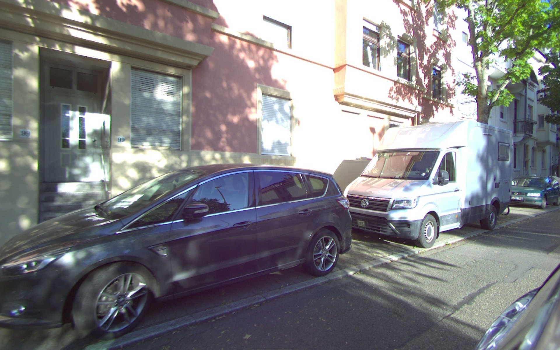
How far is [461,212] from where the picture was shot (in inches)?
271

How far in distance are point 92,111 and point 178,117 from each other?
255 centimetres

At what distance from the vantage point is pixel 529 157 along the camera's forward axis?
78.3 feet

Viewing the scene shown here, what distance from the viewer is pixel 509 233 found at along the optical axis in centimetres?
745

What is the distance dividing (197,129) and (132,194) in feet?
12.6

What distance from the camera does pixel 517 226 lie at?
8505mm

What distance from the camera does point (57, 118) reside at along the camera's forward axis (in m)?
7.18

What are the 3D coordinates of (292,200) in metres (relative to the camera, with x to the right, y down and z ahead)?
(0.23, 0.39, 4.12)

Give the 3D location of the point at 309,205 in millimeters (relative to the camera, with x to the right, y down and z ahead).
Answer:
(488, 473, 4215)

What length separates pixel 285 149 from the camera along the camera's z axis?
29.6ft

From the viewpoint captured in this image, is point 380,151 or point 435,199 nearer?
point 435,199

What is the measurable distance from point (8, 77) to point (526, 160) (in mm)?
30853

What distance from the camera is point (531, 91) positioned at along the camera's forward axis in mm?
24206

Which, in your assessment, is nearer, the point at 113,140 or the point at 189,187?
the point at 189,187

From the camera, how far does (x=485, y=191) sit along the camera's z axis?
7.63 metres

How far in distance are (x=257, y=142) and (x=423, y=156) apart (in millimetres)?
4574

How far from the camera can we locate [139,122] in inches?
257

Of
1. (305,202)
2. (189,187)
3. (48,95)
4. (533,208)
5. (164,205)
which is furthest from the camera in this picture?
(533,208)

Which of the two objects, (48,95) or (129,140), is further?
(48,95)

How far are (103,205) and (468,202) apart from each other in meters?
7.79

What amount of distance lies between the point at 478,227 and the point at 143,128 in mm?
9225

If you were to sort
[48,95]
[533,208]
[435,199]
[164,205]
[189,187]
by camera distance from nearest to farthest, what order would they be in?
[164,205]
[189,187]
[435,199]
[48,95]
[533,208]

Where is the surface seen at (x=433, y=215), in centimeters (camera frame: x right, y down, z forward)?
(332, 89, 613)
